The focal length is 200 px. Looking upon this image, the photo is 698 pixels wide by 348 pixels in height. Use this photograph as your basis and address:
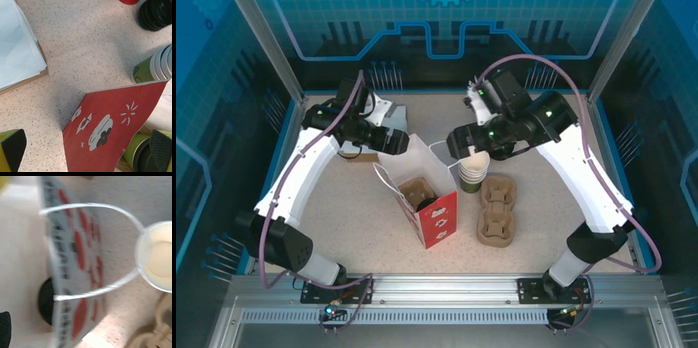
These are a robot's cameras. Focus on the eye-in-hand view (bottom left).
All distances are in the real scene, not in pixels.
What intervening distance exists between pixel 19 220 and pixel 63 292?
0.688 feet

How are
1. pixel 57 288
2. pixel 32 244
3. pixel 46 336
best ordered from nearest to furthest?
pixel 57 288, pixel 46 336, pixel 32 244

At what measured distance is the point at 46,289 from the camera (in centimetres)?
33.5

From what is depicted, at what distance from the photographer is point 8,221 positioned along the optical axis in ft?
1.05

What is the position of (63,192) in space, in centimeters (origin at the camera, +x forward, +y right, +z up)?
(24.5, -2.8, 8.7)

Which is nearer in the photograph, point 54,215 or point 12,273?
point 54,215

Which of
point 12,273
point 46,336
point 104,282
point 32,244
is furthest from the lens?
point 104,282

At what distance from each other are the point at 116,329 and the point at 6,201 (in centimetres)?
32.3

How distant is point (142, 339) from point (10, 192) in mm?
297

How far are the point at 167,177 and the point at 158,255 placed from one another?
18.9 centimetres

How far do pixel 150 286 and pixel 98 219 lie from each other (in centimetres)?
18.6

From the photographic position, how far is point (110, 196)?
0.44 m

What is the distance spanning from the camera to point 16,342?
10.68 inches

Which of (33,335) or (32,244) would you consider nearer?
(33,335)

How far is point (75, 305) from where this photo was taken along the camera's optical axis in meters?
0.22

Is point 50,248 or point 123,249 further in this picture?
point 123,249

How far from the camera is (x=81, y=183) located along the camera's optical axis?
0.46 m

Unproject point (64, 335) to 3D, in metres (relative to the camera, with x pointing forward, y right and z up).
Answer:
(0.198, -0.020, -0.072)

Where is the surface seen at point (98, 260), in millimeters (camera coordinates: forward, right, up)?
(388, 25, 3)

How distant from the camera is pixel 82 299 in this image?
249 mm

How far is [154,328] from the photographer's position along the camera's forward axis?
12.69 inches

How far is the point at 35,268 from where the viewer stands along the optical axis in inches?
15.15

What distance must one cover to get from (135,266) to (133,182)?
0.613 feet
